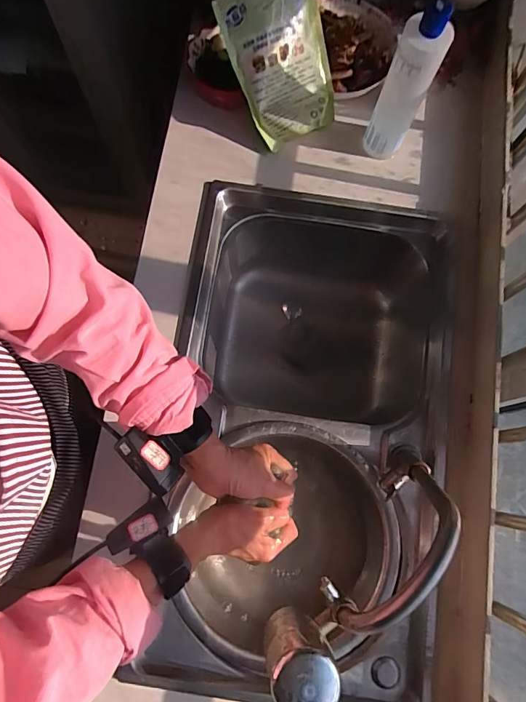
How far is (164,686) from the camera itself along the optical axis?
0.478 m

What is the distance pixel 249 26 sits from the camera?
0.648 metres

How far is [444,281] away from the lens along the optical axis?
0.688 meters

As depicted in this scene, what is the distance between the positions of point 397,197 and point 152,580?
2.183 feet

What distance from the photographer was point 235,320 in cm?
82.0

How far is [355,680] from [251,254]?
2.277ft

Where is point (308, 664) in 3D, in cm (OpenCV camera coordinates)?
(3.9, 26.9, 32.1)

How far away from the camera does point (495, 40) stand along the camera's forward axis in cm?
72.1

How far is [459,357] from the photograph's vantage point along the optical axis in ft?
2.199

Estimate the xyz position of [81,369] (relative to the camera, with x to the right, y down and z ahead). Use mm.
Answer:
(-167, 19, 364)

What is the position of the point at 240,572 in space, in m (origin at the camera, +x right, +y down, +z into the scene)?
(-0.036, 0.346, 0.594)

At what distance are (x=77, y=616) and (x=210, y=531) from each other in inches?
5.53

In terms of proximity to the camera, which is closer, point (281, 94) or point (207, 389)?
point (207, 389)

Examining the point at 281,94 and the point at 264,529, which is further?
the point at 281,94

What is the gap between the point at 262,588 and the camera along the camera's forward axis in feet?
1.945

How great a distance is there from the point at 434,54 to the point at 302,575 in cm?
74.2

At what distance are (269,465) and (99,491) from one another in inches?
13.47

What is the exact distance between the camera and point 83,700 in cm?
29.5

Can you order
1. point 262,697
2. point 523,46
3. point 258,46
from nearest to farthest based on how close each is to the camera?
point 262,697 < point 258,46 < point 523,46

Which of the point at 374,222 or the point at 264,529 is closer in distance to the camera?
the point at 264,529

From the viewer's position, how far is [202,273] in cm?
62.4

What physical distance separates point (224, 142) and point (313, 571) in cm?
72.3

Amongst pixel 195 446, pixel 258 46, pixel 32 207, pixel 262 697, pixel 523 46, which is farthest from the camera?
pixel 523 46
